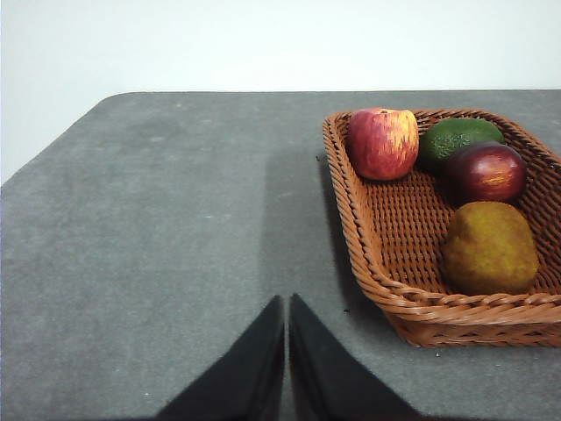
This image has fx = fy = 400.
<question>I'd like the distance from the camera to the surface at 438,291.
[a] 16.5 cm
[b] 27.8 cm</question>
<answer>[b] 27.8 cm</answer>
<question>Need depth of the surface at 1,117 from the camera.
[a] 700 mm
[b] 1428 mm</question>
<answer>[a] 700 mm</answer>
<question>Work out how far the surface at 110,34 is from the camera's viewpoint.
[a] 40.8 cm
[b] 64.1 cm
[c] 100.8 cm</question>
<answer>[b] 64.1 cm</answer>
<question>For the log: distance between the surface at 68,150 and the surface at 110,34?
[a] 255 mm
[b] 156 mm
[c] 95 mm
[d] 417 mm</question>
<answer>[a] 255 mm</answer>
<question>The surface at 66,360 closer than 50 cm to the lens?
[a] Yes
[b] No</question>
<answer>[a] Yes</answer>
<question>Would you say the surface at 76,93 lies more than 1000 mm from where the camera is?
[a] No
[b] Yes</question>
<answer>[a] No</answer>
